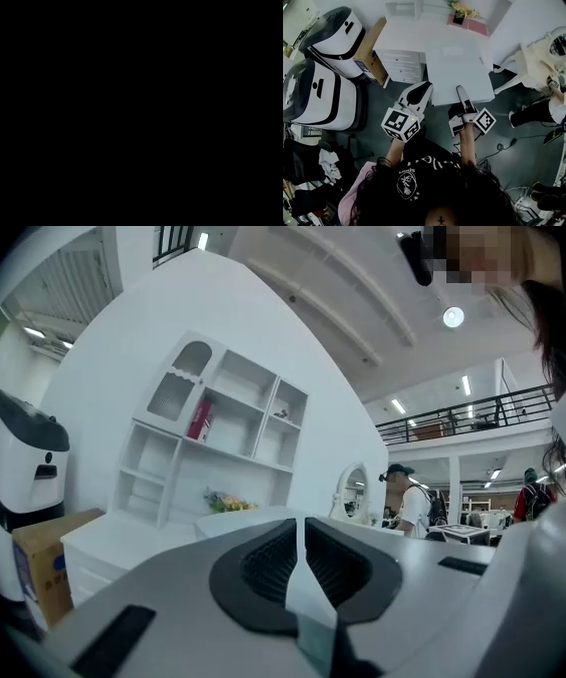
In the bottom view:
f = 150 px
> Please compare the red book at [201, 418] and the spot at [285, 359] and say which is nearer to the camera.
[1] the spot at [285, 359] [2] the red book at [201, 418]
2
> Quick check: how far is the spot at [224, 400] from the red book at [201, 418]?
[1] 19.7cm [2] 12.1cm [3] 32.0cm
1
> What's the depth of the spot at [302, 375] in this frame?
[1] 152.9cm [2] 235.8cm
1
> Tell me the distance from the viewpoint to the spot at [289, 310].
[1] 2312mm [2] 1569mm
2
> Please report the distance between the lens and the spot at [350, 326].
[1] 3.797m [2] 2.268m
1
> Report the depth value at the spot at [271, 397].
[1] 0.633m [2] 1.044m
2
